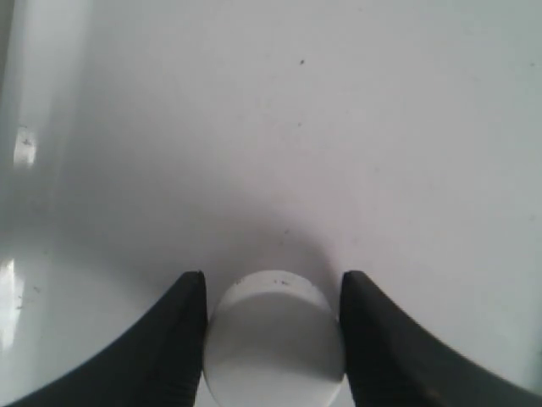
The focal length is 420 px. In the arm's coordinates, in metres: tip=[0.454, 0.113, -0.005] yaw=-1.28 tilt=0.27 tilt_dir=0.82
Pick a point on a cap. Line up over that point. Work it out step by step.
Cap: at (275, 343)
Going straight down, the gripper lands at: (274, 307)
Offset right in the image ~ 0.003 m
Offset up in the image ~ -0.002 m
Image right, in the arm's axes = (cos(yaw), sin(yaw)) = (cos(-1.28), sin(-1.28)) = (0.287, -0.958)
Image up, in the arm's axes = (-sin(yaw), cos(yaw)) = (0.958, 0.287)
Move = offset right * image right + offset up * image up = 0.003 * (0.287, -0.958) + (-0.002) * (0.958, 0.287) = (-0.001, -0.003) m
Target = tip + move = (0.454, 0.113) + (-0.001, -0.003) = (0.453, 0.110) m
Length of the move = sqrt((-0.001)**2 + (-0.003)**2) = 0.003 m
Lined up before moving (within 0.02 m)? 0.003 < 0.02, so yes
